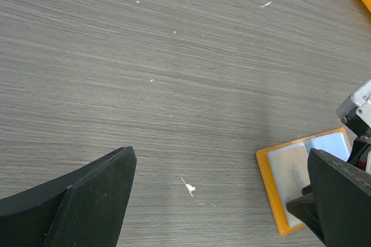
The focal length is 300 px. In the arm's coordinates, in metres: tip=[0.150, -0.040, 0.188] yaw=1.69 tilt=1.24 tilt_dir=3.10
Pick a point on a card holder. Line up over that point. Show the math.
Card holder: at (288, 171)
Where the gripper would land: (147, 189)
Gap right in the image ≈ 0.164 m
Gap up in the image ≈ 0.028 m
Image right, in the arm's axes = (cos(yaw), sin(yaw)) = (cos(1.69), sin(1.69)) = (-0.119, 0.993)
Image up, in the arm's axes = (-sin(yaw), cos(yaw)) = (-0.993, -0.119)
Move = gap right · image right + gap up · image up = 0.164 · (-0.119, 0.993) + 0.028 · (-0.993, -0.119) = (-0.047, 0.160) m
New position = tip + move = (0.150, -0.040) + (-0.047, 0.160) = (0.103, 0.120) m
Distance to move = √((-0.047)² + 0.160²) = 0.167 m
Lined up to begin with (within 0.02 m)? 0.167 ≥ 0.02, so no
